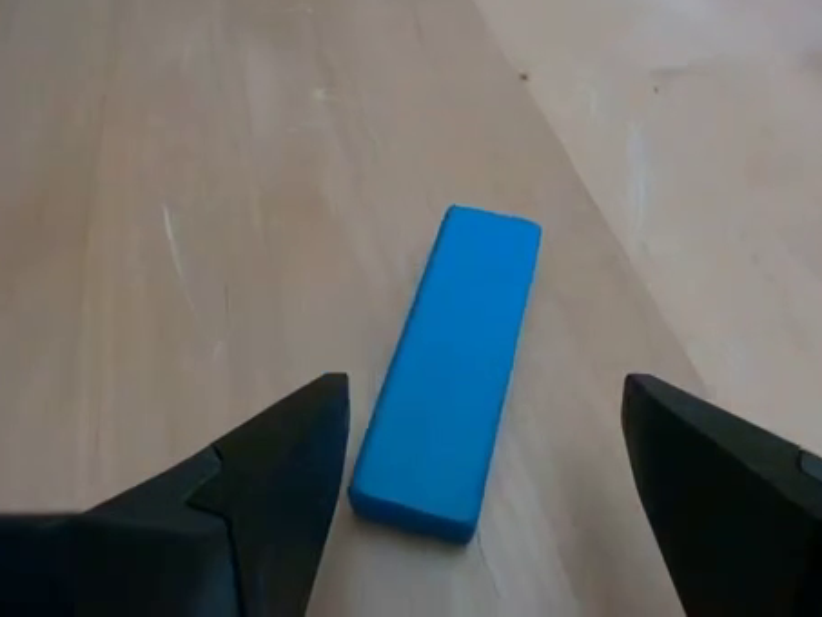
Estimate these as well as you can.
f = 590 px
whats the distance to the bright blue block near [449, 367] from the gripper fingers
16 mm
